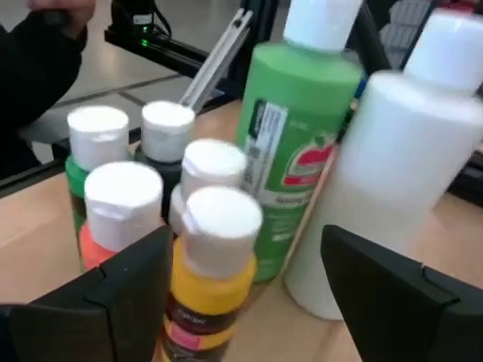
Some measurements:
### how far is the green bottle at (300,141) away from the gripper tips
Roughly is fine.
6 cm

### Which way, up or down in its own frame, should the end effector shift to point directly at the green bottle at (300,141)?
Up

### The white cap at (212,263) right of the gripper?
No

